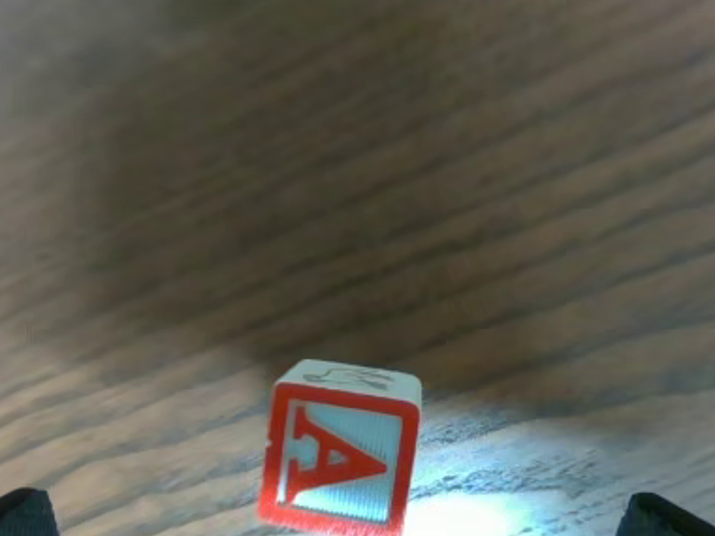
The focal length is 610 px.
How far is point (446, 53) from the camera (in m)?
0.143
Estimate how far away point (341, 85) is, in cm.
14.7
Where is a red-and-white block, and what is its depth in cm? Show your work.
Pixel: (345, 407)
Endpoints: (270, 438), (413, 461)
Size in pixels = sqrt((413 - 270)**2 + (461 - 438)**2) = 145 px
True size ~ 2.9 cm
Depth = focal length * true size / size in pixels = 610 * 2.9 / 145 = 12.2 cm
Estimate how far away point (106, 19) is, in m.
0.154
